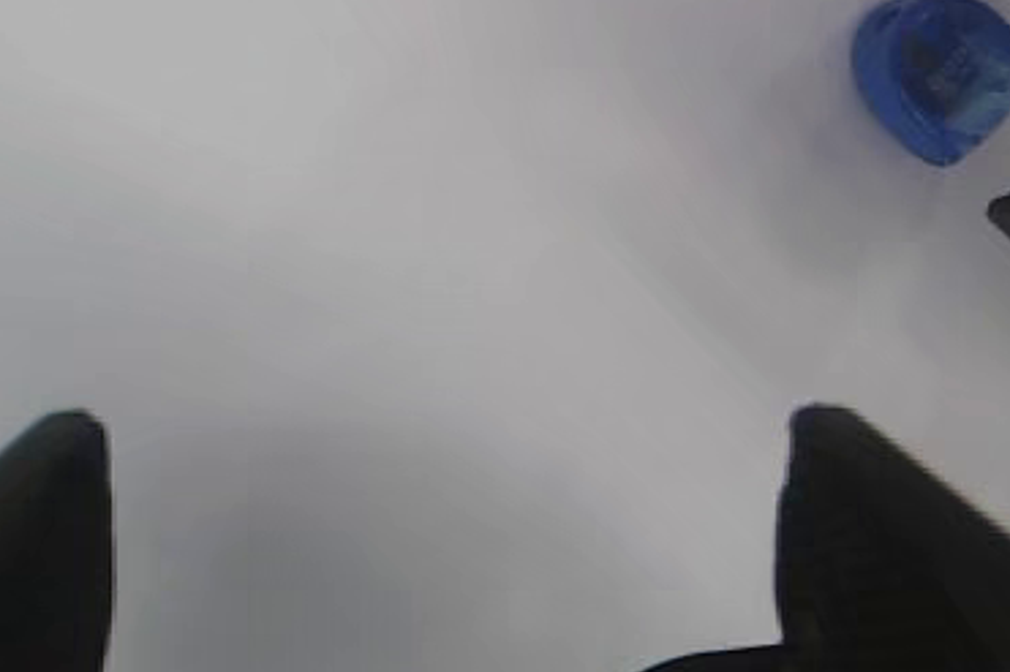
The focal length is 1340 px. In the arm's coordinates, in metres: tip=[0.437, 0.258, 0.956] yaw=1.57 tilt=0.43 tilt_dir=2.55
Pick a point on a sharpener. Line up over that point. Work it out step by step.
Sharpener: at (940, 77)
Going straight down, the gripper lands at: (231, 288)
Offset right in the picture ≈ 0.166 m
Offset up in the picture ≈ 0.048 m
Picture right, in the arm's axes = (cos(yaw), sin(yaw)) = (cos(1.57), sin(1.57)) = (0.001, 1.000)
Picture up, in the arm's axes = (-sin(yaw), cos(yaw)) = (-1.000, 0.001)
Move = offset right · picture right + offset up · picture up = 0.166 · (0.001, 1.000) + 0.048 · (-1.000, 0.001) = (-0.048, 0.166) m
New position = tip + move = (0.437, 0.258) + (-0.048, 0.166) = (0.389, 0.424) m
Distance to move = √((-0.048)² + 0.166²) = 0.173 m
Lined up before the move (within 0.02 m)? 0.173 ≥ 0.02, so no
